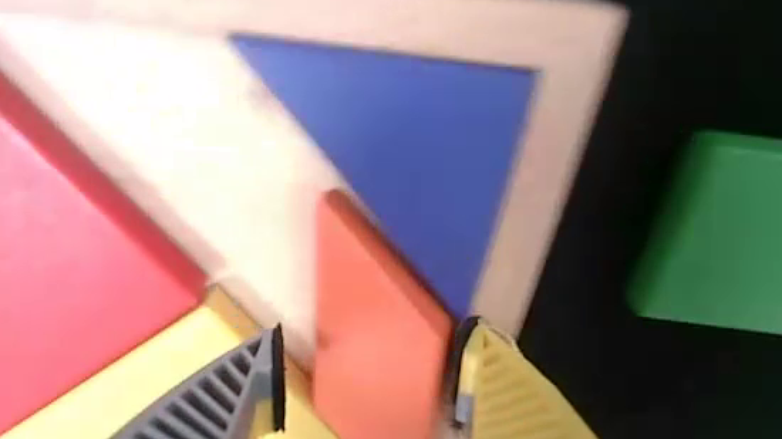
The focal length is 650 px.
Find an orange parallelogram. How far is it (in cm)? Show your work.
Pixel: (371, 345)
Edges: (316, 349), (450, 353)
Size in pixels = √((450 − 316)² + (353 − 349)²) = 134 px
Actual size ≈ 2.6 cm
Depth = focal length × actual size / size in pixels = 650 × 2.6 / 134 = 12.6 cm
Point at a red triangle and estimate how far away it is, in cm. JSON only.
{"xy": [17, 246], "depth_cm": 11.6}
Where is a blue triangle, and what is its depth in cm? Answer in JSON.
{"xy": [421, 131], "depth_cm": 10.5}
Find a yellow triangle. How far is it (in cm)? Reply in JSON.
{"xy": [128, 385], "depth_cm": 13.4}
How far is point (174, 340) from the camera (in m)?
0.126
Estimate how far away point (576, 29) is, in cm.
9.2
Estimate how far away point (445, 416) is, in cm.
13.5
